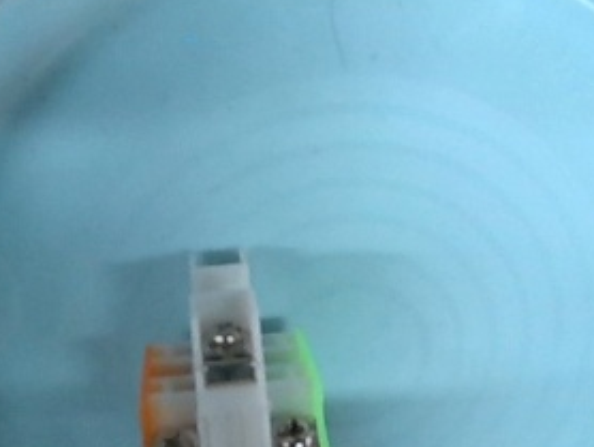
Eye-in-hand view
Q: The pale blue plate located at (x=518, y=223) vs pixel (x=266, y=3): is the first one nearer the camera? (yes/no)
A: no
